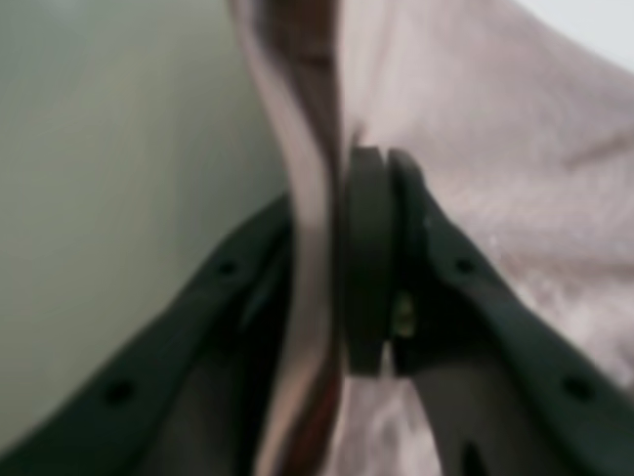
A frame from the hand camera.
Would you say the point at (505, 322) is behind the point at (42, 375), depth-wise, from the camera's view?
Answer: no
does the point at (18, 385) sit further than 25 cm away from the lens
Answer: no
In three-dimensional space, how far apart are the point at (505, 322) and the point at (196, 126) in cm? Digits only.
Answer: 8.1
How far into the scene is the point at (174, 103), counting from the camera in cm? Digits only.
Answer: 11.8
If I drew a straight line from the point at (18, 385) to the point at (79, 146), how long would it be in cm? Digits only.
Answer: 4.9
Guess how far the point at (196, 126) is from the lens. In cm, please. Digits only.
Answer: 12.1
